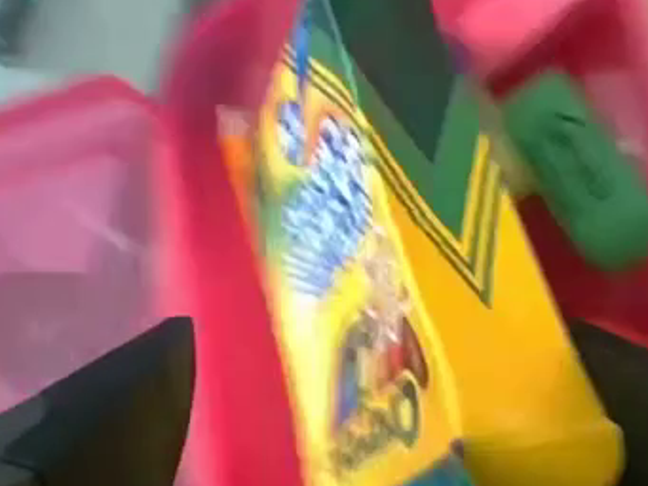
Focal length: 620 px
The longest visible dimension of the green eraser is 52 mm.
